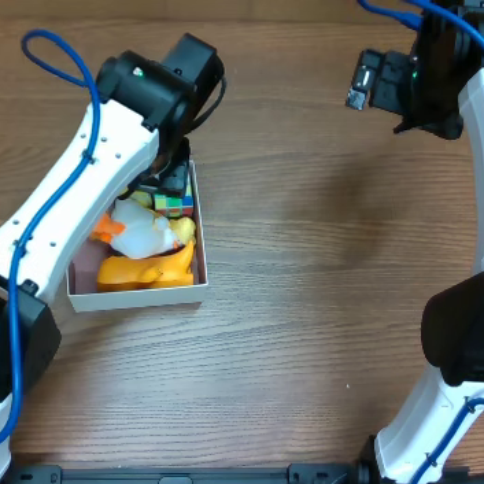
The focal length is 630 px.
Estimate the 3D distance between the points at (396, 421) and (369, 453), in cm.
7.7
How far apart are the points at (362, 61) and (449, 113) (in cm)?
11.5
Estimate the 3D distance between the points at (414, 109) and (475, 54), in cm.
16.4
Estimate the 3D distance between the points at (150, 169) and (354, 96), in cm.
26.1
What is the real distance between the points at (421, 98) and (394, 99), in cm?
4.5
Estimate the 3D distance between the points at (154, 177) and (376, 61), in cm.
29.2
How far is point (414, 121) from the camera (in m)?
0.716
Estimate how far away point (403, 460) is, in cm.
65.2
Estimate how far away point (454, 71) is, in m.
0.568
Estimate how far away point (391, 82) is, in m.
0.707
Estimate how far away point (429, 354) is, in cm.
55.4
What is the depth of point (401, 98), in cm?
70.2
